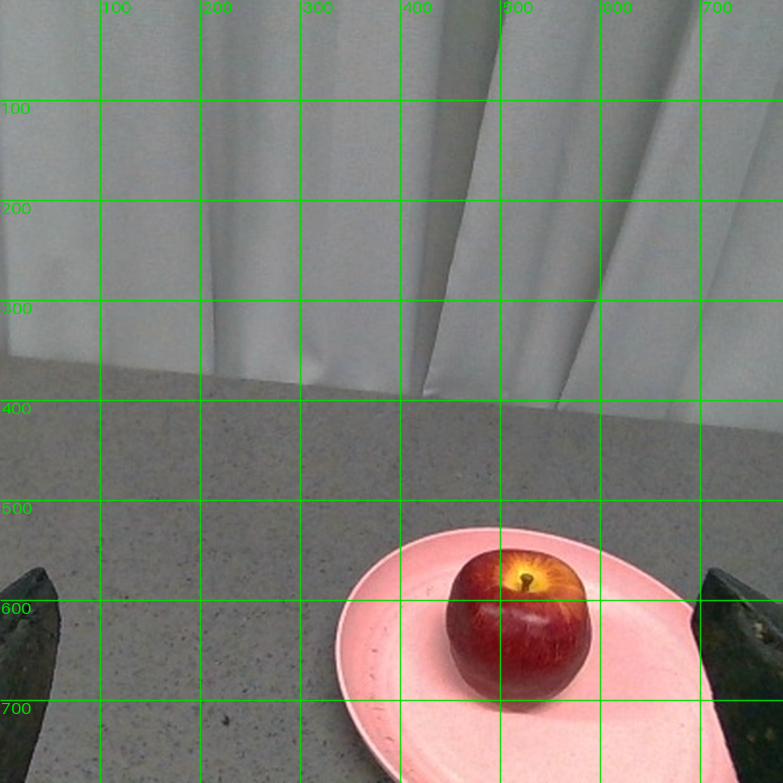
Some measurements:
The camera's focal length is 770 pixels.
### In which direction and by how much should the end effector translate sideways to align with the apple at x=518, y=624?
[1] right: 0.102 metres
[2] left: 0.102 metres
1

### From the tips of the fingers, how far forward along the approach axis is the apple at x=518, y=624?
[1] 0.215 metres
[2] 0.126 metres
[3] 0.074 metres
1

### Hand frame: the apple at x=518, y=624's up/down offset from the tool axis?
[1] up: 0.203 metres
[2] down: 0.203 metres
2

